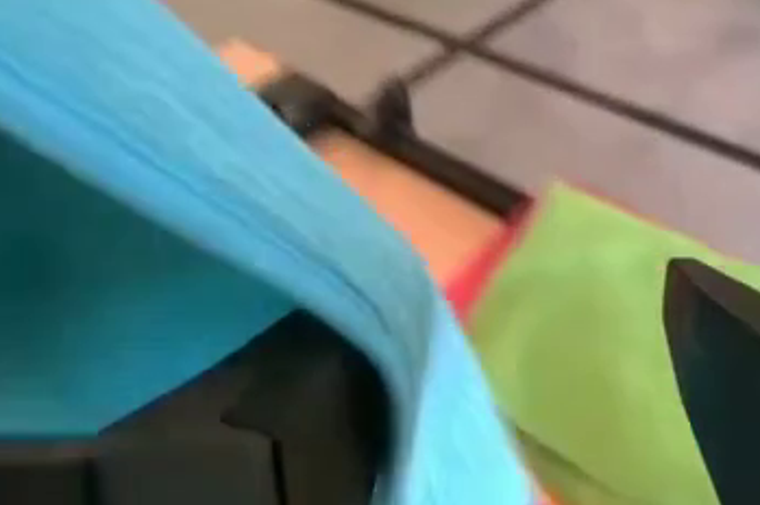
How much approach distance remains between the fingertips and the bright green towel at (565, 318)? Report lengths in mm. Roughly is fine.
230

Estimate the sideways and vertical offset of the teal towel at (155, 194) from the gripper's line of sight. Report lengths in mm. Roughly is fine.
left 41, up 31

What lateral offset separates the bright green towel at (565, 318) from the gripper's fingertips? Report lengths in mm. Roughly is fine.
right 35

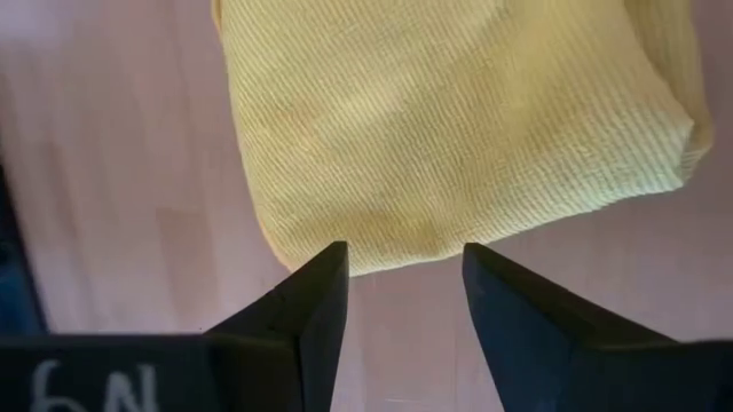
How much approach distance remains between the fingertips and the yellow cloth at (451, 121)? Report lengths in mm. Roughly is fine.
36

Estimate the sideways and vertical offset of the yellow cloth at (451, 121) from the gripper's line of sight. Report lengths in mm. Roughly is fine.
right 20, up 38

